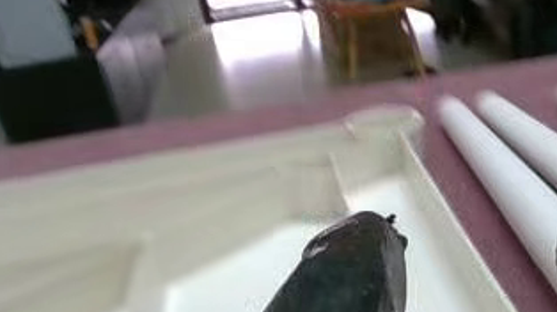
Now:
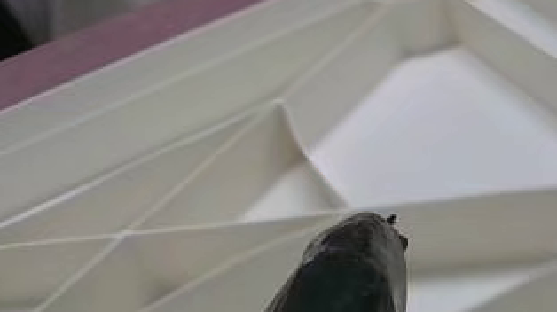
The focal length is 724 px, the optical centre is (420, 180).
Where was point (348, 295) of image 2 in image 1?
on the gripper
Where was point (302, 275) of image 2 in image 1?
on the gripper
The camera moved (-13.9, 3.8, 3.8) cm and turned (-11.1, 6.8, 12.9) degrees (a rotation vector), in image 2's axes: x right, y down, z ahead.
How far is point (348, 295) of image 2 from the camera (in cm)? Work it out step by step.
Match in image 1: it moves with the camera, so can't triangulate
Estimated depth ≈ 7.1 cm
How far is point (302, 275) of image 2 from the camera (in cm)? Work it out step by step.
Match in image 1: it moves with the camera, so can't triangulate
Estimated depth ≈ 7.7 cm
